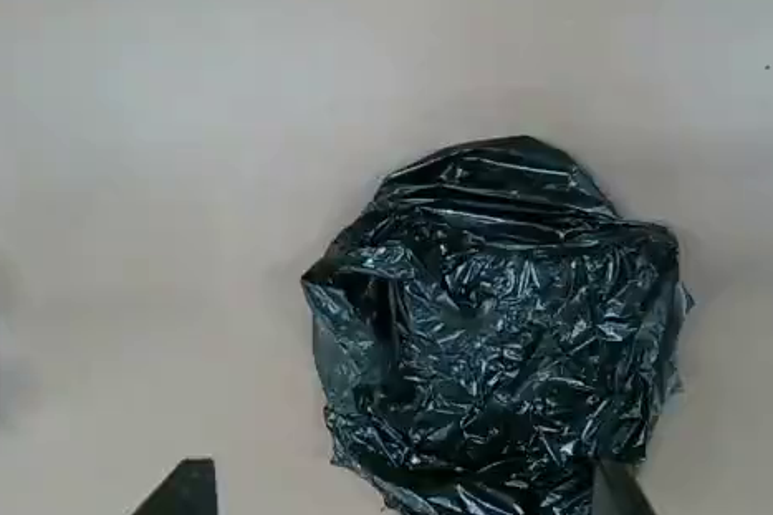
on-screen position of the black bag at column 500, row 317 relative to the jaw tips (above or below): above
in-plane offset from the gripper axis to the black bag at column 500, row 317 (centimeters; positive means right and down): (5, 5)
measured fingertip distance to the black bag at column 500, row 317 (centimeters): 44
